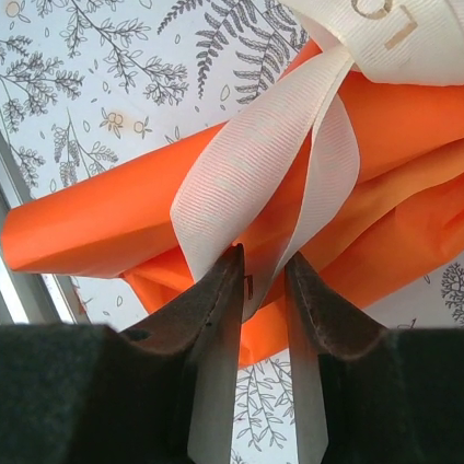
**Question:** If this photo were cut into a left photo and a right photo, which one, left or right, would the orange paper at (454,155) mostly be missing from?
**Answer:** left

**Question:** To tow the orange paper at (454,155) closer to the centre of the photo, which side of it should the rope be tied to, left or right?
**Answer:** left

